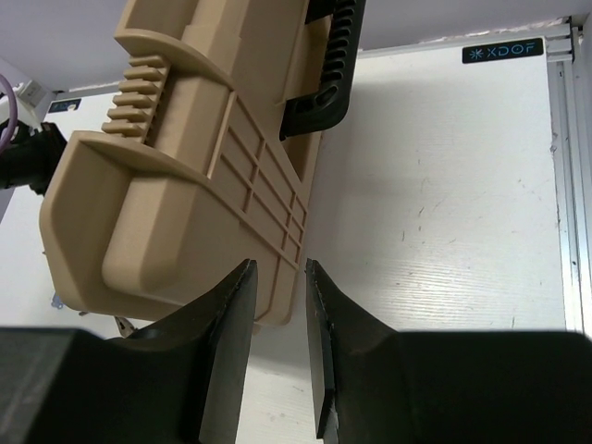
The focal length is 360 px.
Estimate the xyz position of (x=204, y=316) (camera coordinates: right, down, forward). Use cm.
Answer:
(-2.2, 2.2, 8.7)

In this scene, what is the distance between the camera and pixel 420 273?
49.0 centimetres

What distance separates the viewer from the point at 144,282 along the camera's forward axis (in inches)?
5.92

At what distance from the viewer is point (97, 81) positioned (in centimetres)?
89.7

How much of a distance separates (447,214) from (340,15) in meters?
0.324

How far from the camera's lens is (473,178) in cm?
50.8

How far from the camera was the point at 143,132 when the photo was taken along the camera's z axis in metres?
0.158

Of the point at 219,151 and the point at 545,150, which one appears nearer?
the point at 219,151

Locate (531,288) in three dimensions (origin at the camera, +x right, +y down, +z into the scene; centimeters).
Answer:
(28.9, 7.4, 44.0)

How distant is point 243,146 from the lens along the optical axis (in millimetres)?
202

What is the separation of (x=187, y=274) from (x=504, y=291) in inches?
16.62

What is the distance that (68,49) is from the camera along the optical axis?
0.803 m

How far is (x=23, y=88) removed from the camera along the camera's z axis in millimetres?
490

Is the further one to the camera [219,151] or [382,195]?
[382,195]

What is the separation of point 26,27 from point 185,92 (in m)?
0.867

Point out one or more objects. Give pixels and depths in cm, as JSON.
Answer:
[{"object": "toolbox lid", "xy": [186, 177], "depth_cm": 16.1}]

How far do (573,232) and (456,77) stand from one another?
288mm

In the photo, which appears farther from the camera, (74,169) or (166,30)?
(166,30)
